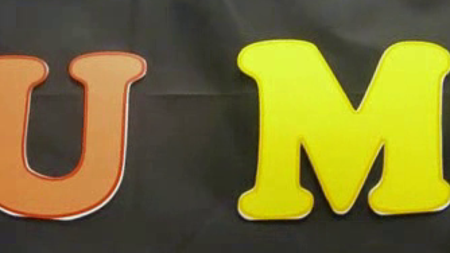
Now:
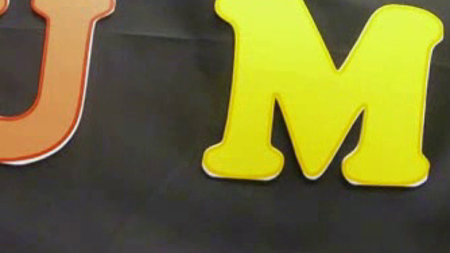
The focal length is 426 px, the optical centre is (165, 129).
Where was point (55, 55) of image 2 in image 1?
[95, 118]
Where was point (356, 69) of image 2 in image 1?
[373, 107]
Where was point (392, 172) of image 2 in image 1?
[417, 200]
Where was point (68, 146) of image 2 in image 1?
[113, 200]
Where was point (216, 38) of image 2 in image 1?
[241, 91]
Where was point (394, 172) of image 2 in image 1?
[418, 200]
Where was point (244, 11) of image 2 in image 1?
[265, 64]
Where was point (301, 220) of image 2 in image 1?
[334, 251]
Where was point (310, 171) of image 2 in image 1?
[339, 206]
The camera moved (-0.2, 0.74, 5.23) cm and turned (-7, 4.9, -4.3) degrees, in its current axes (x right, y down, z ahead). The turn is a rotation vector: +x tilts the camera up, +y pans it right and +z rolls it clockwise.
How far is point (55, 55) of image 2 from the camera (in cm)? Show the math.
Same point in image 1: (95, 118)
Lens distortion: too large to triangulate
Estimated depth ≈ 55.2 cm
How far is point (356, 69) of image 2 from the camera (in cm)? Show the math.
Same point in image 1: (373, 107)
Lens distortion: too large to triangulate
Estimated depth ≈ 55.1 cm
